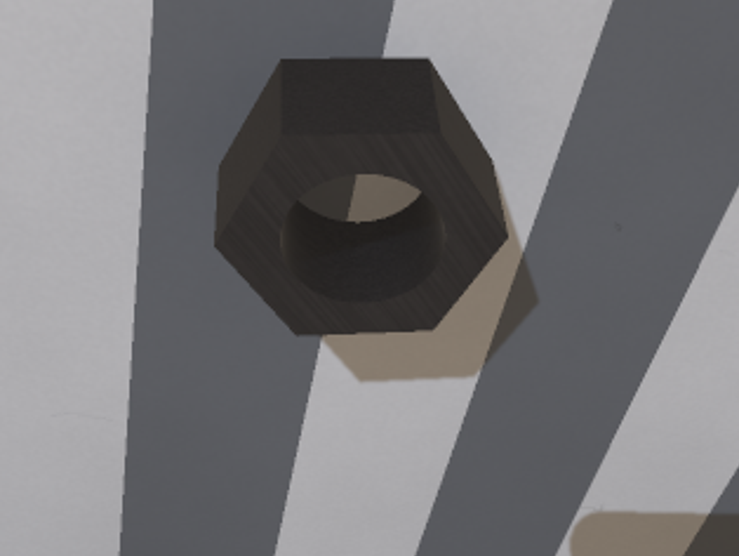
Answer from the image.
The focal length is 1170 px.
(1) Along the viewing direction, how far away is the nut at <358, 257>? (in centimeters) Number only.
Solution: 13
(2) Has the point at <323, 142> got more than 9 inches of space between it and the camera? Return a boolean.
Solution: False
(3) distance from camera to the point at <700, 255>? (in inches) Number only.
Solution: 6
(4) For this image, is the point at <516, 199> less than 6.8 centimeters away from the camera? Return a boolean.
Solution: False
